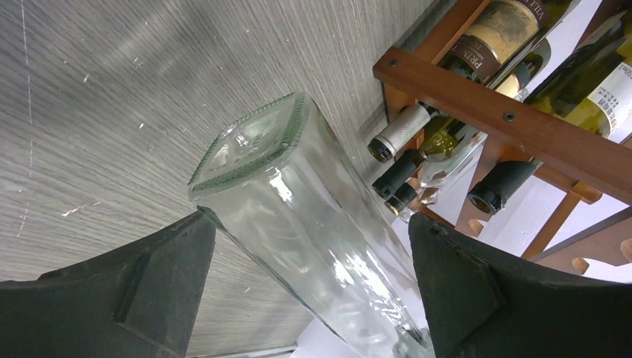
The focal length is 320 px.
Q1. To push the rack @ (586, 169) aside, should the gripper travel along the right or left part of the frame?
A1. Right

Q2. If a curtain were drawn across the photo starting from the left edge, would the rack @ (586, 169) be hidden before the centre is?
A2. No

